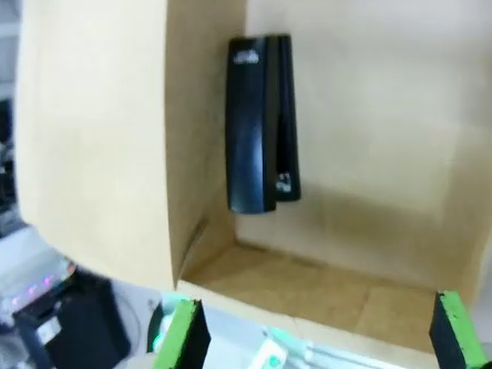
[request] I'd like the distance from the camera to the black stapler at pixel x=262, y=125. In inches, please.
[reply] About 9.5 inches.
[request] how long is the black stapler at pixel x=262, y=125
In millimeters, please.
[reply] About 108 millimeters.
